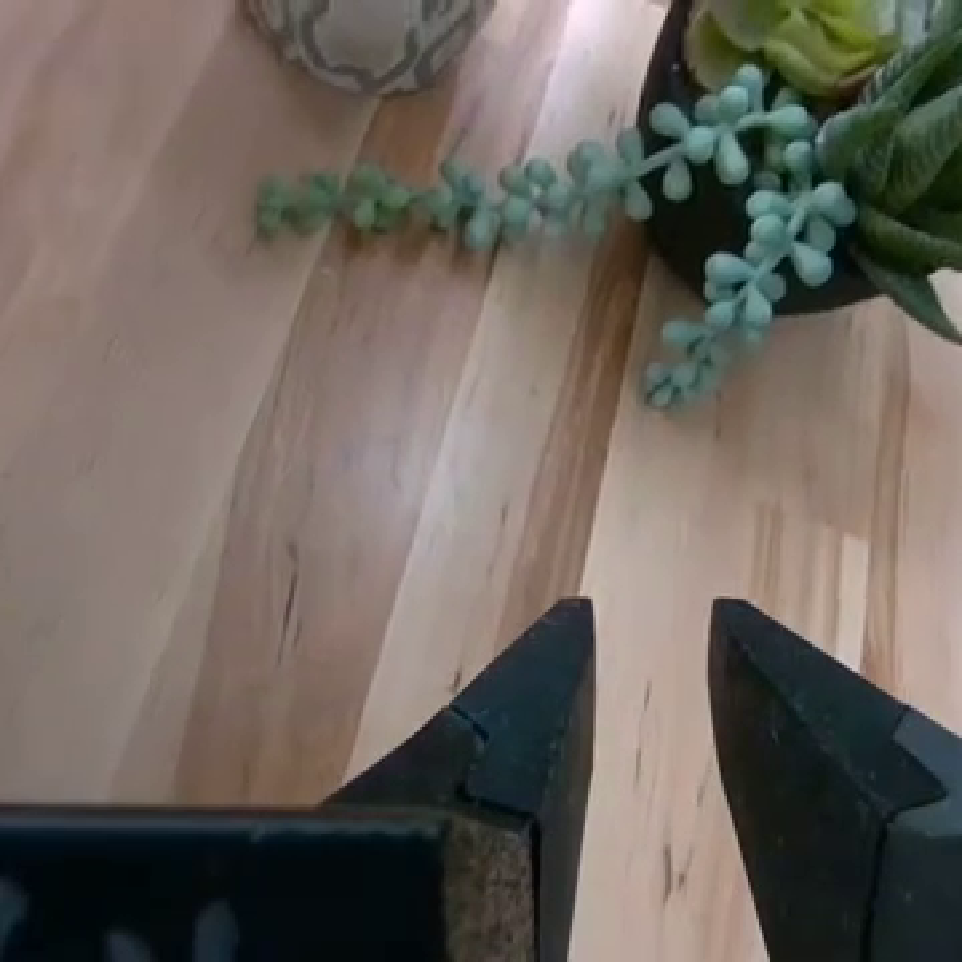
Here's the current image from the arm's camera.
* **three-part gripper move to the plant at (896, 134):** Right: 0.06 m, up: 0.06 m, forward: 0.10 m
